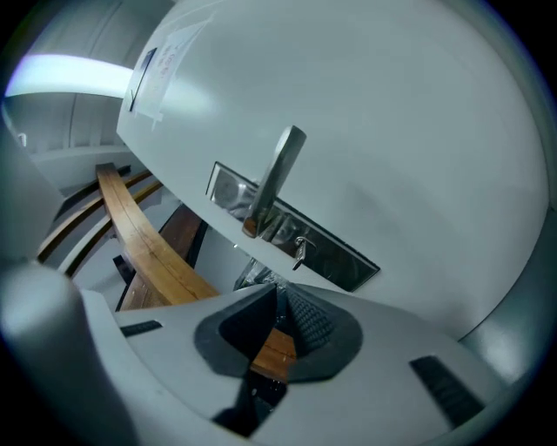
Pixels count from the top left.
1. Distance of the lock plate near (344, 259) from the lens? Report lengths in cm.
19.6
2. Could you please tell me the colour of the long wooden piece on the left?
It is golden brown.
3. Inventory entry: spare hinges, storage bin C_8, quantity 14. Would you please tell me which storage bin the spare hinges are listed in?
Bin C_8
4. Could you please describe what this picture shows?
A wide-angle view from a gripper facing a pale door with a metal lever handle and a key in its lock, with wooden beams off to the left.
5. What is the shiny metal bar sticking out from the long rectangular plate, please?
A door handle
